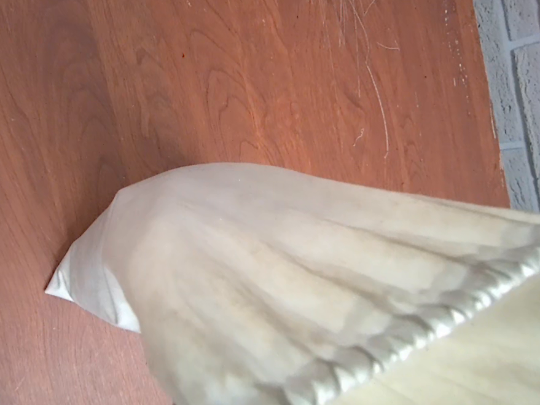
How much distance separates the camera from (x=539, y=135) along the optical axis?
696 millimetres

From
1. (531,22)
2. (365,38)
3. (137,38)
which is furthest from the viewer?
(531,22)

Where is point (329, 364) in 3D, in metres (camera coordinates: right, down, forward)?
(0.011, 0.031, 0.093)

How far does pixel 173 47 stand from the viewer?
1.253ft

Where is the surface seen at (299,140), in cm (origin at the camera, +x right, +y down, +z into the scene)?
(2.9, -6.6, 47.2)

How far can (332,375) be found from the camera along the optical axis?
3.57 inches

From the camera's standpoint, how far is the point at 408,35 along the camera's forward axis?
581mm

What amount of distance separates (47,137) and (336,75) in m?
0.337

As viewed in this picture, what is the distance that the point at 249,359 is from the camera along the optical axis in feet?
0.303

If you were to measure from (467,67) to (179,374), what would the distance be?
679mm

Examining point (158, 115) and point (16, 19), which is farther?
point (158, 115)

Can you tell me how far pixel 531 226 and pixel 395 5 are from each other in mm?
506

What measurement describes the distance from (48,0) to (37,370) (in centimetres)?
28.5

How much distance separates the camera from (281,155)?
0.458 meters

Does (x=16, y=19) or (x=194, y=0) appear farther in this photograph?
(x=194, y=0)

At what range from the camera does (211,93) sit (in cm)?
40.6

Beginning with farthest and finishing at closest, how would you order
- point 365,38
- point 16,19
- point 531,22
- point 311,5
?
point 531,22, point 365,38, point 311,5, point 16,19

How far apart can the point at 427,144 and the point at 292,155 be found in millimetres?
232

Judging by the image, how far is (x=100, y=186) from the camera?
343mm

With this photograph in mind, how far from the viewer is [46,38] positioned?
0.314m

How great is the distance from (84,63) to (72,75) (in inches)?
0.59

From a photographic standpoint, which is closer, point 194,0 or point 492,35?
point 194,0

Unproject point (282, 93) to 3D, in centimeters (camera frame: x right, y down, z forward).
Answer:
(1.1, -11.4, 45.9)
